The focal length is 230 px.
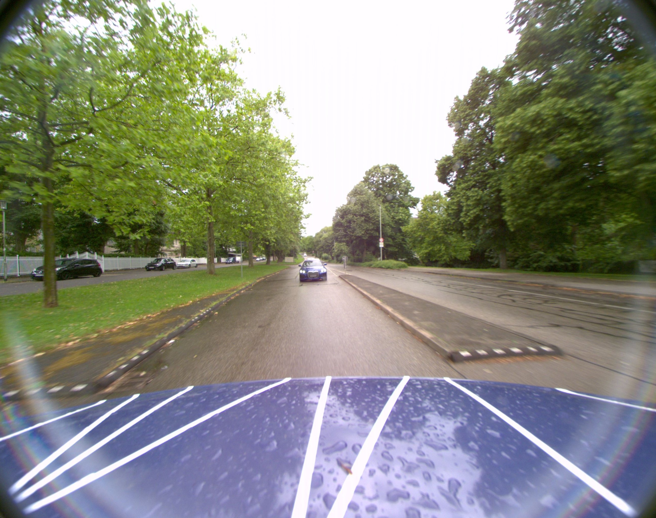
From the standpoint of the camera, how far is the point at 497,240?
735 inches

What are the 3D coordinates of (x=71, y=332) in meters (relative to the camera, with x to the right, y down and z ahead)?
(-5.78, 1.60, 5.17)

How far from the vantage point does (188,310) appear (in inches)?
307

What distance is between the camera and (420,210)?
114 feet

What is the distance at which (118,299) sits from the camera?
8.75 metres

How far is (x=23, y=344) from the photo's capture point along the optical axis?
4525 mm

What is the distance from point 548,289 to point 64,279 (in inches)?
1150

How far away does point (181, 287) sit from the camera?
1220 centimetres

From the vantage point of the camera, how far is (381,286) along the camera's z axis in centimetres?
1229

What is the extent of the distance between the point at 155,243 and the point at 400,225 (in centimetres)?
4068

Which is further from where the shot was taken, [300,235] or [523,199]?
[300,235]

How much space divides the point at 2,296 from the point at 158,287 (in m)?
5.24

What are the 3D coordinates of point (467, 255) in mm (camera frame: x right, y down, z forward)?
(17842, -853, 29838)

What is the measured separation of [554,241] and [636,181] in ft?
35.4

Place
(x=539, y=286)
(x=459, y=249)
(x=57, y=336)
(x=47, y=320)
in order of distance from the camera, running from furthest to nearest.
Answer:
(x=459, y=249) > (x=539, y=286) > (x=47, y=320) > (x=57, y=336)

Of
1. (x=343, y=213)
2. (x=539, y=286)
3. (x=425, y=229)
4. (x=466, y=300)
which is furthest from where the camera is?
(x=343, y=213)

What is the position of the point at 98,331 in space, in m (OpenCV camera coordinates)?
(-5.31, 1.62, 5.30)

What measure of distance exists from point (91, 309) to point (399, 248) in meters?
42.1

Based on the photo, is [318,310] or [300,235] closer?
[318,310]

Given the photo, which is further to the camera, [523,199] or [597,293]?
[523,199]

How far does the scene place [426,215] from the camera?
31.8 metres

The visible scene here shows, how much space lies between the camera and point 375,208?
36.5 meters

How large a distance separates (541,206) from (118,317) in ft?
59.2
